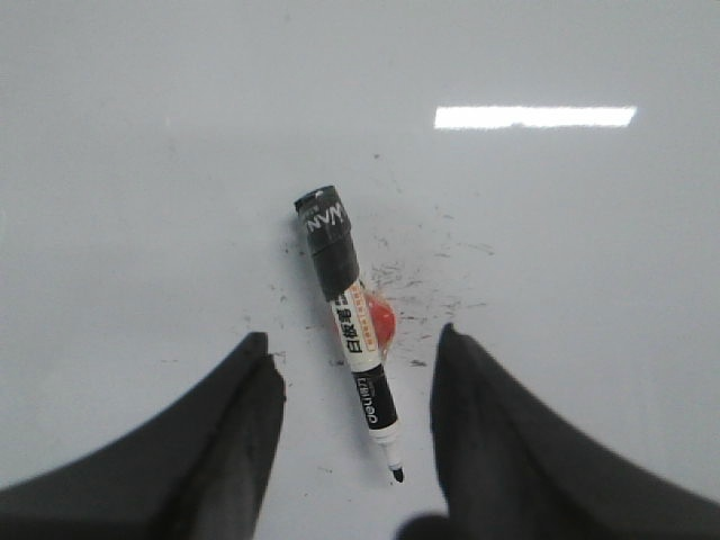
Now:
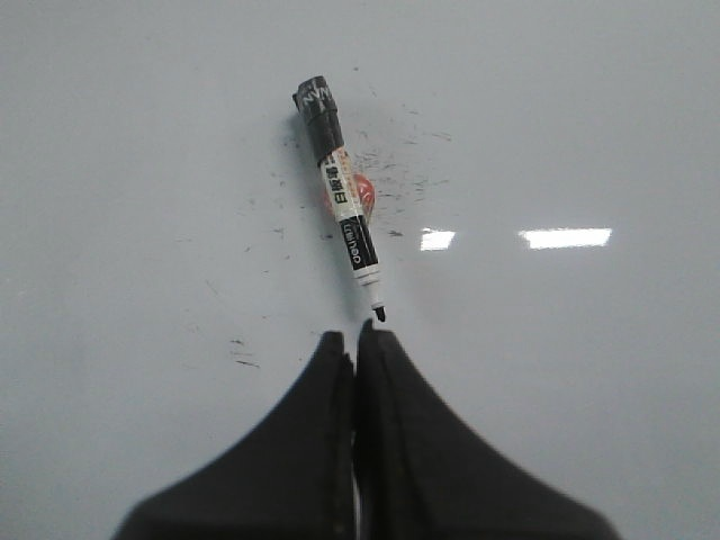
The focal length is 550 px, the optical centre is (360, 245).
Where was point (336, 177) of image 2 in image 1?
[349, 321]
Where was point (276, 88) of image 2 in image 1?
[273, 180]
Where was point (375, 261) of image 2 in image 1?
[394, 419]
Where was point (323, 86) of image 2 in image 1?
[334, 203]
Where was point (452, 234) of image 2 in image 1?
hidden
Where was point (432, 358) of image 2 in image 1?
hidden
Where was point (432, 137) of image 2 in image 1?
[470, 250]
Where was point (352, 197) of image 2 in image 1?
[368, 345]
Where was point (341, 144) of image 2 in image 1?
[356, 276]
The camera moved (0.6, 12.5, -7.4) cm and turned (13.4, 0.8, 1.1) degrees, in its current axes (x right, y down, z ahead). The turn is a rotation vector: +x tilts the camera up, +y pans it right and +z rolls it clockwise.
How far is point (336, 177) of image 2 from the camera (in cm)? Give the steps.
Same point in image 1: (349, 321)
Lens distortion: small
With the camera's turn undone = (349, 321) rotated by (-13.4, -0.8, -1.1) degrees = (343, 459)
Shift in y = 459 − 177 = 282 px
Pixels from centre = 459 − 245 = 214 px
Depth = (focal length × move down − pixels from centre × move ahead) ÷ shift = (550 × 12.5 − 214 × (-7.4)) ÷ 282 = (6875 − (-1583.6)) ÷ 282 = 8458.6 ÷ 282 = 30.0 cm
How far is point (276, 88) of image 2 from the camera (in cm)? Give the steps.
Same point in image 1: (273, 180)
Lens distortion: small
With the camera's turn undone = (273, 180) rotated by (-13.4, -0.8, -1.1) degrees = (265, 311)
Shift in y = 311 − 88 = 223 px
Pixels from centre = 311 − 245 = 66 px
Depth = (focal length × move down − pixels from centre × move ahead) ÷ shift = (550 × 12.5 − 66 × (-7.4)) ÷ 223 = (6875 − (-488.4)) ÷ 223 = 7363.4 ÷ 223 = 33.0 cm
